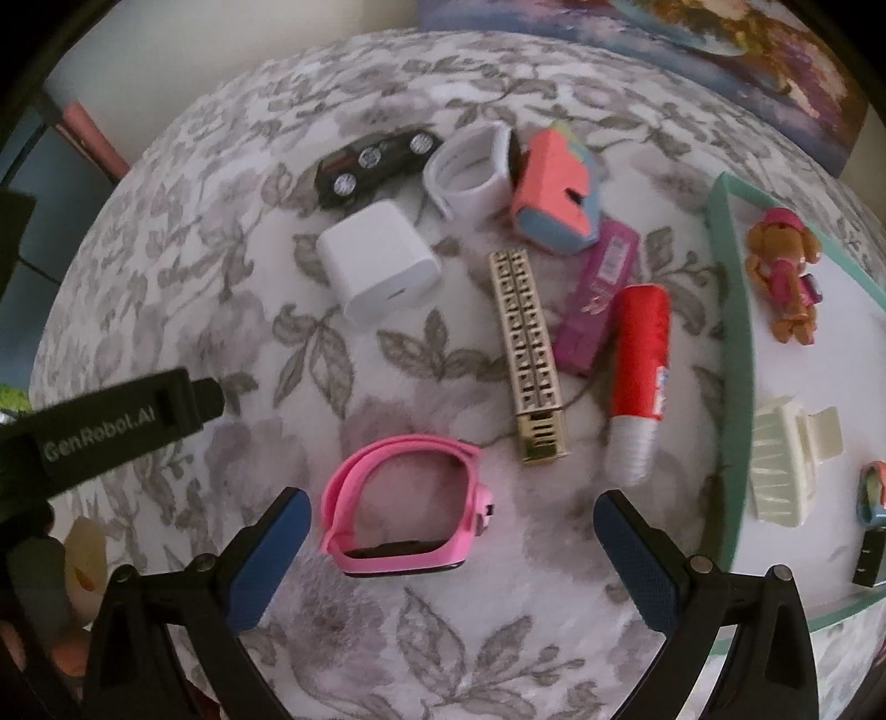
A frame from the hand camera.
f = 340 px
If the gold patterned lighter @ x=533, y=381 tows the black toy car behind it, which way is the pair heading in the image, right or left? right
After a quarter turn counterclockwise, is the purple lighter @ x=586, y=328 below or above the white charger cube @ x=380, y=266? above
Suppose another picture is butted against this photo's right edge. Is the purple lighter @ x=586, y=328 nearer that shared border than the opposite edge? yes
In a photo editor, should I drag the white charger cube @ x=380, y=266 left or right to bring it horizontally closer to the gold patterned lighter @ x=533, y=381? right
